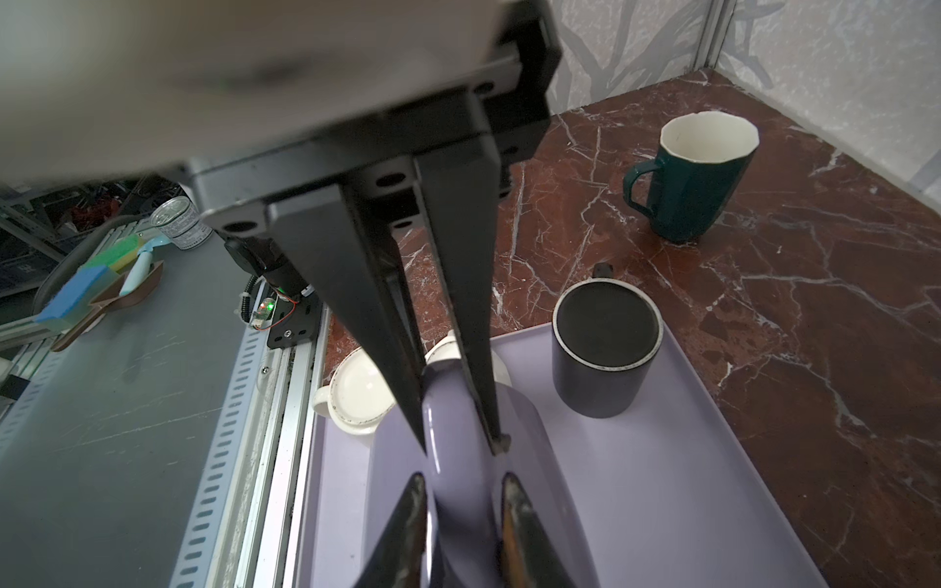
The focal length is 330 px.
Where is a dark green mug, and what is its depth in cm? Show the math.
Location: (702, 183)
Edge pixels: (658, 144), (730, 198)
Size in pixels = sqrt((730 - 658)^2 + (198 - 144)^2) = 90 px
Actual size ≈ 9.1 cm
Distance from the camera = focal length * actual size / size in pixels = 330 * 9.1 / 90 = 33.4 cm
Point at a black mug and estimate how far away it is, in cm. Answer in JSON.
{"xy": [606, 347], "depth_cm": 24.7}
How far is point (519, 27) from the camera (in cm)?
7.9
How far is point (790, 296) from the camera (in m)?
0.337
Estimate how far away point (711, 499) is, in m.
0.258
